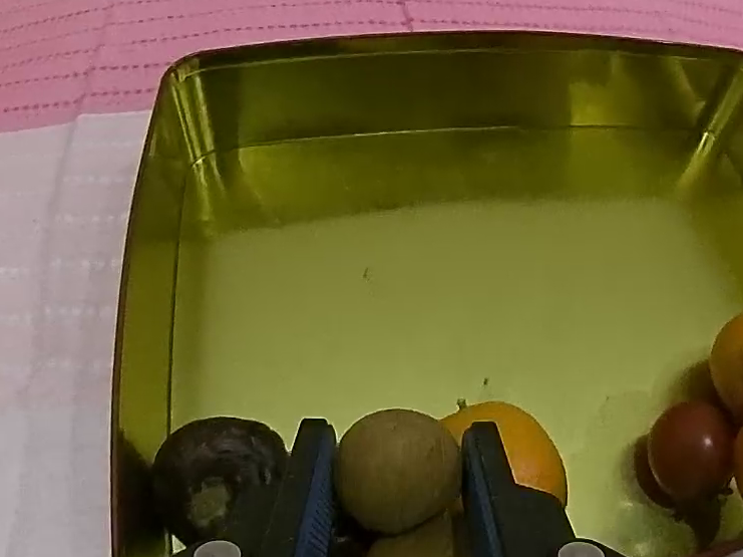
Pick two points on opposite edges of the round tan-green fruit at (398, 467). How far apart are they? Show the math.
True size ≈ 2.4 cm
Edge pixels: (398, 408), (398, 534)
Apparent size = 534 − 408 = 126 px
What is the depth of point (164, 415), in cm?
16.5
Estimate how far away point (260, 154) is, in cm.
23.0
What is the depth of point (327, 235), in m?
0.21
